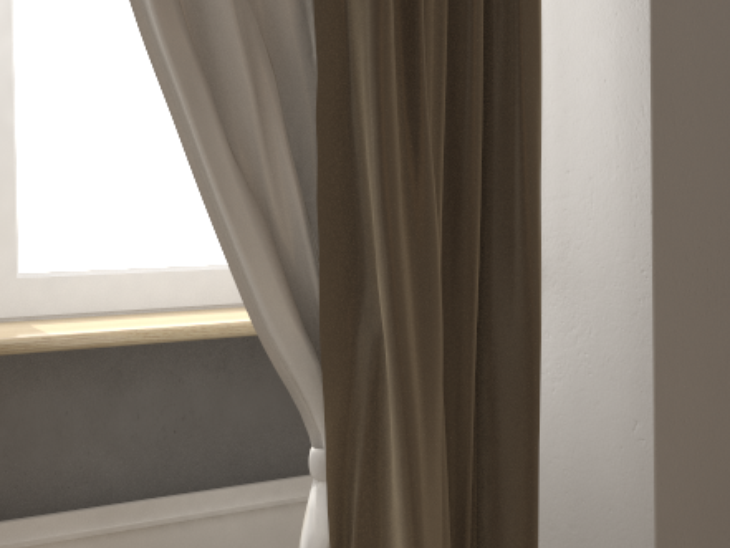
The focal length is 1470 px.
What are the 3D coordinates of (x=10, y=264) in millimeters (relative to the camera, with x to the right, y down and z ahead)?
(-725, -20, 2964)

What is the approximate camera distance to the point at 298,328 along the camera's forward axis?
2381 mm

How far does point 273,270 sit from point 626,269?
0.73m

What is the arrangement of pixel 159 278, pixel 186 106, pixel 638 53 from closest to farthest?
1. pixel 186 106
2. pixel 638 53
3. pixel 159 278

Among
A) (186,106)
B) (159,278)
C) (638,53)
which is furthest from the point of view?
(159,278)

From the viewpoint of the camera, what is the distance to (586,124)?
9.16 ft

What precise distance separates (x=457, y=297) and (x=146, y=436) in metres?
0.84

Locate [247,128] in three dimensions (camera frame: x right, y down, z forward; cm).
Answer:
(-19, -23, 232)

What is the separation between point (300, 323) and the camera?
2.38 m

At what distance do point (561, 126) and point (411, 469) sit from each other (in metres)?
0.84

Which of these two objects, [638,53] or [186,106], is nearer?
[186,106]

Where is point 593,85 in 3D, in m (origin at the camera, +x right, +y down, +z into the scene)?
(0.43, -0.35, 2.78)

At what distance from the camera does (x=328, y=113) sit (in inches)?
92.4

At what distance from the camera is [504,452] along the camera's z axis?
8.46ft

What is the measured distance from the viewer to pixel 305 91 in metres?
2.40

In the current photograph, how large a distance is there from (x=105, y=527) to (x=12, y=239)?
0.61m

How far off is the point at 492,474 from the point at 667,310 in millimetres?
453

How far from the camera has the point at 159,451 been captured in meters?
3.08

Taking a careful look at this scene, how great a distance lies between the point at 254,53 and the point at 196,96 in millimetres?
124

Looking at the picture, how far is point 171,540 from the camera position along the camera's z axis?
297 cm

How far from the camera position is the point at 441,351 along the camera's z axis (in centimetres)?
242

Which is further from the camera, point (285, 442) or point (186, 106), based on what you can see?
point (285, 442)

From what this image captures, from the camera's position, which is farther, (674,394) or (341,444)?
(674,394)
